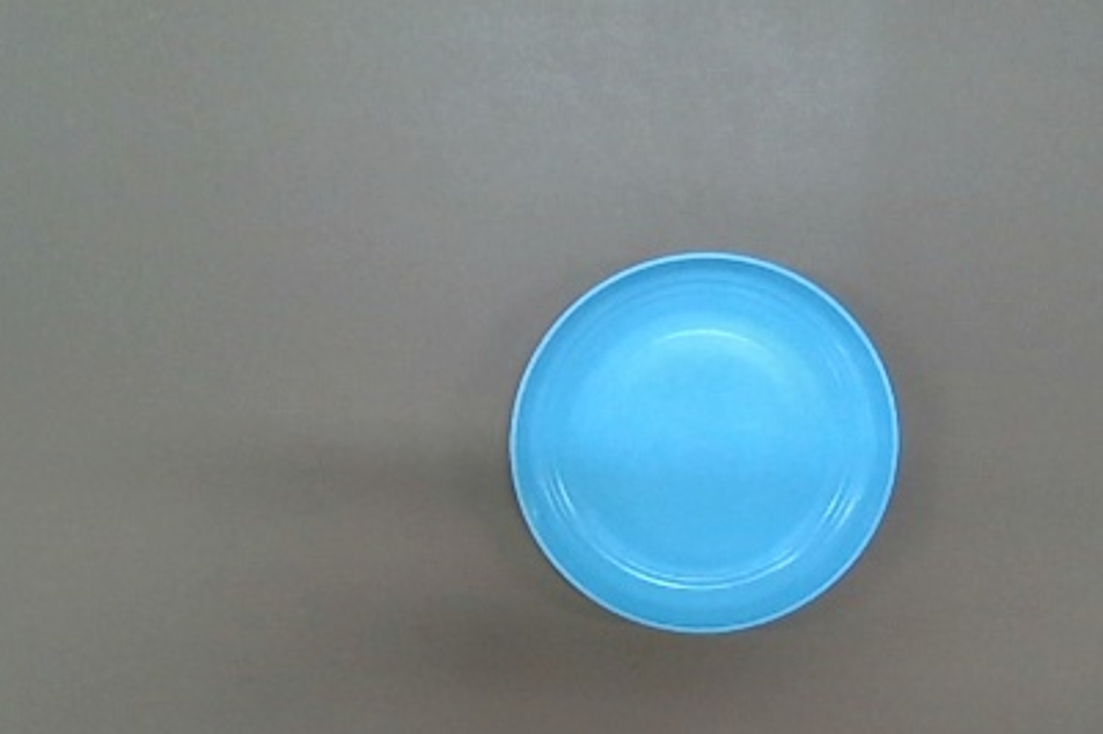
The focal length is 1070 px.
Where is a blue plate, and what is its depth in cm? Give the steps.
Position in the image: (702, 432)
Opposite edges: (512, 442), (898, 442)
Apparent size = 898 - 512 = 386 px
Actual size ≈ 19.7 cm
Depth = focal length · actual size / apparent size = 1070 · 19.7 / 386 = 54.6 cm
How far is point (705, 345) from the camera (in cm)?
54.9
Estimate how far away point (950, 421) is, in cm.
56.6
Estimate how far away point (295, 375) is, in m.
0.56
